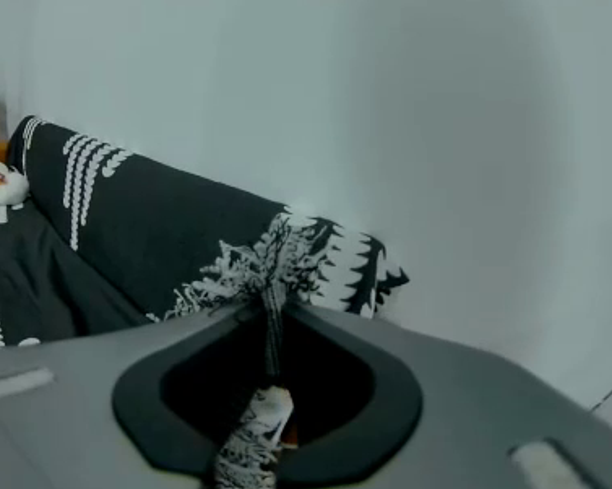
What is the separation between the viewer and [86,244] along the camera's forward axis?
16.76 inches

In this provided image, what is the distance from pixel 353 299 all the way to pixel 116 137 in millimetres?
557

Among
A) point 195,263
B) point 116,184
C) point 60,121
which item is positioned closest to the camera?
point 195,263

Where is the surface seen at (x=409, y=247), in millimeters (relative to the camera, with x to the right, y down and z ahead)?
(126, 7, 296)

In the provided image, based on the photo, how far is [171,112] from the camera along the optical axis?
325mm

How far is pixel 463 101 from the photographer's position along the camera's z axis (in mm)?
201

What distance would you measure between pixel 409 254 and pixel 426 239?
0.089ft

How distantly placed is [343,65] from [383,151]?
0.107 meters

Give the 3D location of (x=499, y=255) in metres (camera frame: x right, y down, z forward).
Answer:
(0.228, 0.024, 0.261)

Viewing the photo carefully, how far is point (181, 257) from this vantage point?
1.101 feet

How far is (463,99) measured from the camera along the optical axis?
0.656 ft

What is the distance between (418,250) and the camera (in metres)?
0.295

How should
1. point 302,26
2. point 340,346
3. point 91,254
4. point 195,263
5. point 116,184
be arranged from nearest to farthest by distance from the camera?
point 340,346
point 302,26
point 195,263
point 116,184
point 91,254

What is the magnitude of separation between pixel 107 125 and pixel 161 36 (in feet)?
0.869

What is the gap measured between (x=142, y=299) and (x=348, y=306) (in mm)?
346

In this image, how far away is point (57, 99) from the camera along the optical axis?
460 millimetres

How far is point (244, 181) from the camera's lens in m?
0.333

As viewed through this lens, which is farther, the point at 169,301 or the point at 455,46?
the point at 169,301

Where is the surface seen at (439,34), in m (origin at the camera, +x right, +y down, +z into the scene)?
(0.144, -0.199, 0.175)

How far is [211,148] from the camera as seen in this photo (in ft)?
1.075

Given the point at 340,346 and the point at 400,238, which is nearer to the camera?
the point at 340,346

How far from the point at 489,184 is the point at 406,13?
0.201 meters
